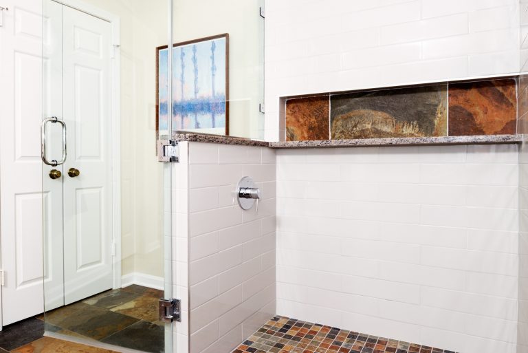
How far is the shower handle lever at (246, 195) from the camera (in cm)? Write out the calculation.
Edges: (247, 176), (247, 210)
Real span ≈ 16.0 cm
Span in pixels = 210 - 176 = 34 px
Focal length ≈ 380 px
Depth = focal length × real span / span in pixels = 380 × 16.0 / 34 = 178.8 cm
